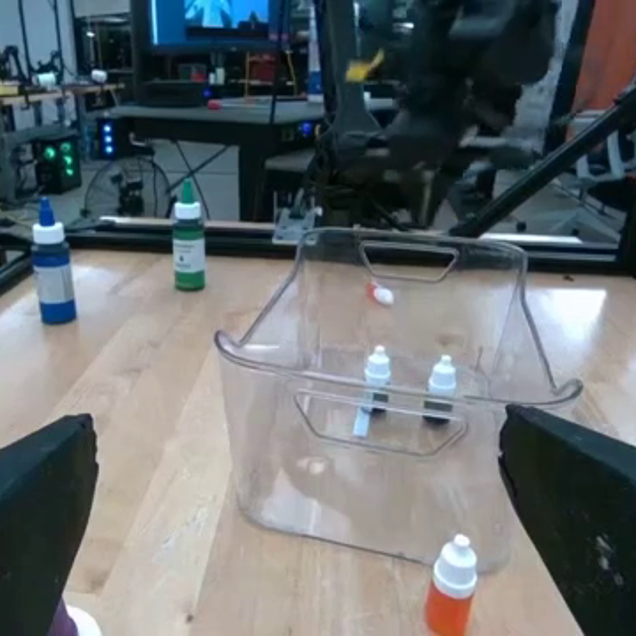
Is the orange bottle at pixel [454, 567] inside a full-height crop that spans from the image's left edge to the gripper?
no

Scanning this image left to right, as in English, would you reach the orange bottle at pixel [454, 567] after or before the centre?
after

